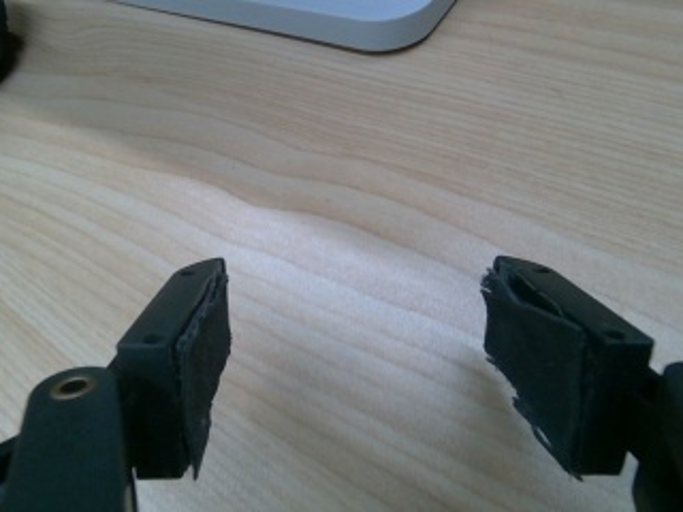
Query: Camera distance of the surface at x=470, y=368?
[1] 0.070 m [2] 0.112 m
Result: [2]
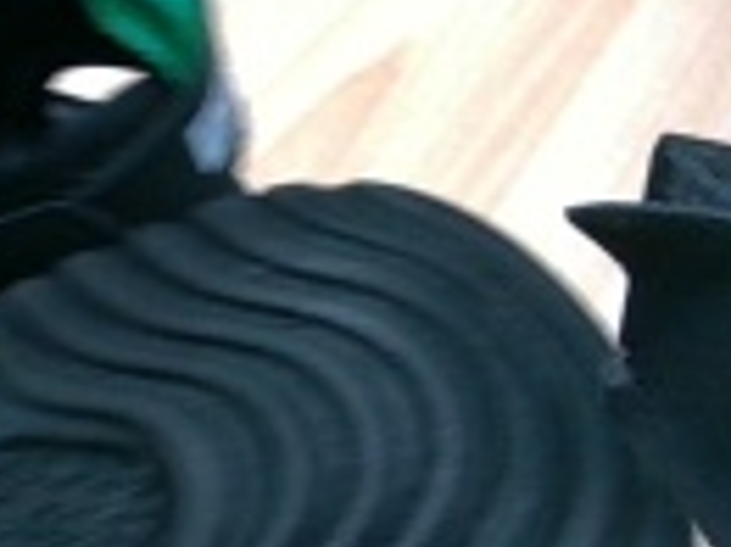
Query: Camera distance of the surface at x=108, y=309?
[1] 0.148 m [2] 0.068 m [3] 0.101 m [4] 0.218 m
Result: [1]
